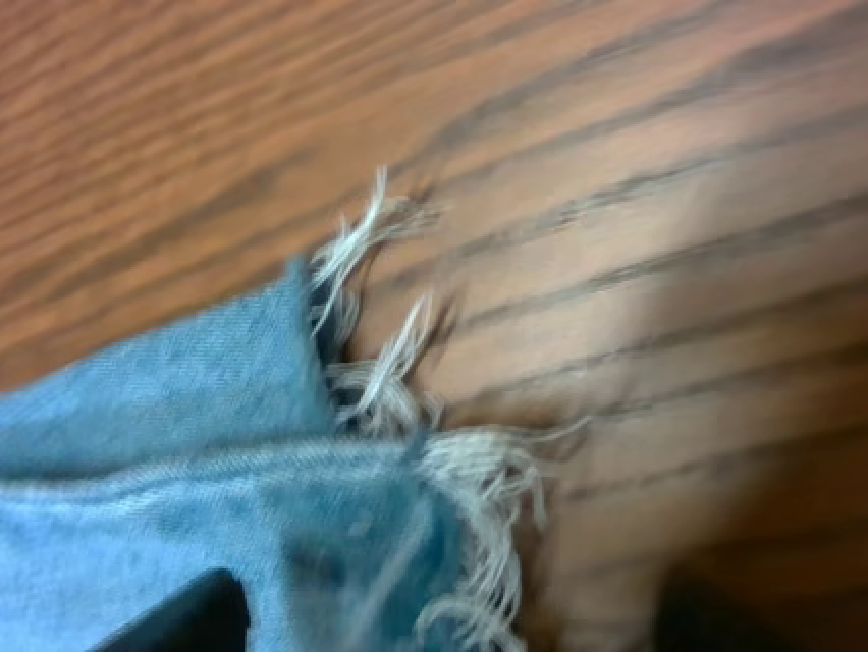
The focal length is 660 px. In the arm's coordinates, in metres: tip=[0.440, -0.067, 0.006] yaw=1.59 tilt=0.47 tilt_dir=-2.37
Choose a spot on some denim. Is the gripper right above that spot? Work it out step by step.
Denim: at (23, 516)
Where the gripper would land: (478, 569)
Offset right in the picture ~ -0.101 m
Offset up in the picture ~ -0.002 m
Picture right, in the arm's axes = (cos(yaw), sin(yaw)) = (cos(1.59), sin(1.59)) = (-0.019, 1.000)
Picture up, in the arm's axes = (-sin(yaw), cos(yaw)) = (-1.000, -0.019)
Move = offset right * picture right + offset up * picture up = -0.101 * (-0.019, 1.000) + (-0.002) * (-1.000, -0.019) = (0.004, -0.101) m
New position = tip + move = (0.440, -0.067) + (0.004, -0.101) = (0.444, -0.168) m
Length of the move = sqrt(0.004**2 + (-0.101)**2) = 0.101 m
Lined up (within 0.02 m)? 0.101 >= 0.02, so no
